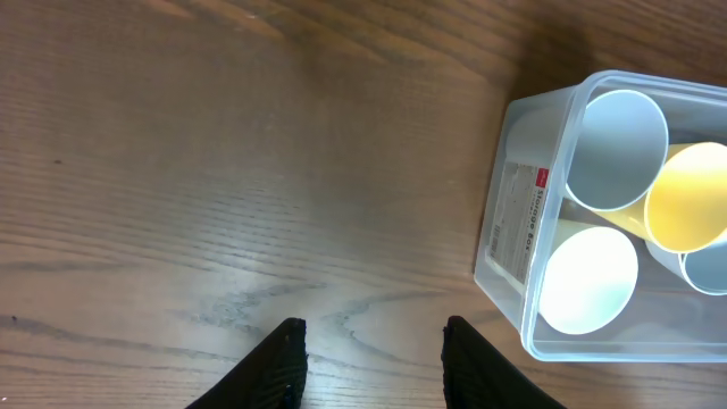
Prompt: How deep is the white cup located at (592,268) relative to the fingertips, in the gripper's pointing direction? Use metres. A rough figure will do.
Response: 0.13 metres

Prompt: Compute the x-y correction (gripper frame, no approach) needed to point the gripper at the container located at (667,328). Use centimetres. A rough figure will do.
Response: 32 centimetres to the right; 22 centimetres down

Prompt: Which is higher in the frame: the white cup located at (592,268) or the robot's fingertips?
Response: The white cup located at (592,268)

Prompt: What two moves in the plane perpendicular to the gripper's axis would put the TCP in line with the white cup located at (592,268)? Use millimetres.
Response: 152 millimetres to the right; 74 millimetres down

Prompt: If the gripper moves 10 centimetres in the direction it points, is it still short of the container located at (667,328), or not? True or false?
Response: True

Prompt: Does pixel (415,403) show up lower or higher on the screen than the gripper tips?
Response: Lower

